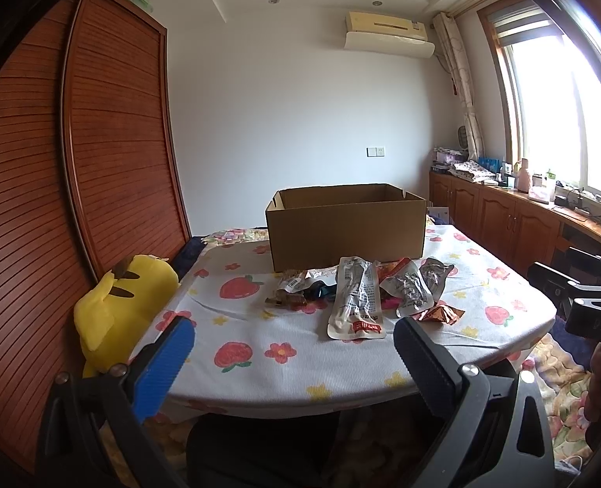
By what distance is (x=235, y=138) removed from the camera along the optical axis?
1976mm

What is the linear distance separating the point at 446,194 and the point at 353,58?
1.53 metres

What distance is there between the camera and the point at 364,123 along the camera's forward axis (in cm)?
195.0

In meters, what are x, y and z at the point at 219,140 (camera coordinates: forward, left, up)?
(1.975, 0.743, 0.957)

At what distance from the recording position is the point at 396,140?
2.00 meters

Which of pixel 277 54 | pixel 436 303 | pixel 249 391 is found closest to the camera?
pixel 249 391

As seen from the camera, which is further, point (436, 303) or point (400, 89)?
point (400, 89)

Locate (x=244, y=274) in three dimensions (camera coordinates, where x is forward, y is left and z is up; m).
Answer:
(0.474, 0.113, -0.061)

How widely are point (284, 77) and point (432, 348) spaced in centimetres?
228.7

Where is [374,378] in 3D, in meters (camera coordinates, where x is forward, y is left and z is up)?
(0.216, -0.078, -0.141)

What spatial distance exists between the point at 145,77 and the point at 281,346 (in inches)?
49.69

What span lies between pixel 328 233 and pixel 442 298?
232 millimetres

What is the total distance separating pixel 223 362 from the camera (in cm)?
25.4

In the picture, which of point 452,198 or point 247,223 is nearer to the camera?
point 452,198

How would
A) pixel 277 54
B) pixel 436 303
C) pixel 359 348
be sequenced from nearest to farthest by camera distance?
pixel 359 348 → pixel 436 303 → pixel 277 54

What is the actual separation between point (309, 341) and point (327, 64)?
2.28 m

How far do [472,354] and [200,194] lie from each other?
2.37 meters

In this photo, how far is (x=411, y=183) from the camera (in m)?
2.16

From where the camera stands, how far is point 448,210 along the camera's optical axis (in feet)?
6.17

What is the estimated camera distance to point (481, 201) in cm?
141.2

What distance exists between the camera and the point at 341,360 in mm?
248

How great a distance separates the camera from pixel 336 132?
6.513 feet

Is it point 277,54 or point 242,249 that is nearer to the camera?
point 242,249
